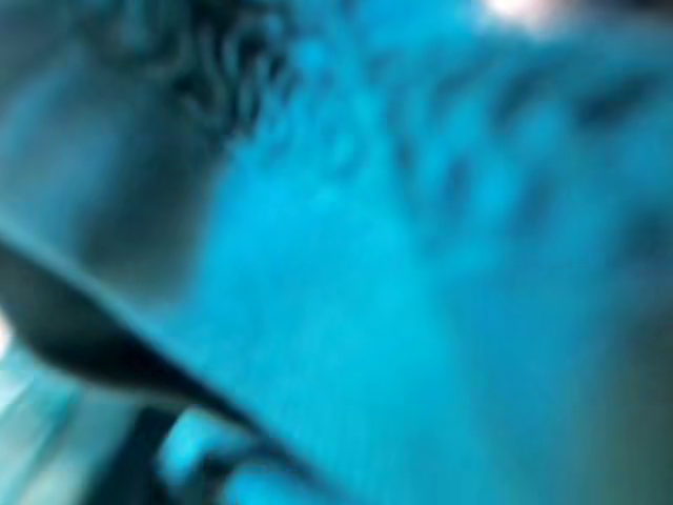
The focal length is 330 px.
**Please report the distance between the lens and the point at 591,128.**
0.053 meters

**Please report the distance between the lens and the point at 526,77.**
0.058 meters

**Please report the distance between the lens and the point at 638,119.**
0.051 meters

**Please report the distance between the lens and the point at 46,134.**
0.065 meters

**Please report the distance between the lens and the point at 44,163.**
0.073 meters

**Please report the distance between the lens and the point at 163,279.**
0.080 meters

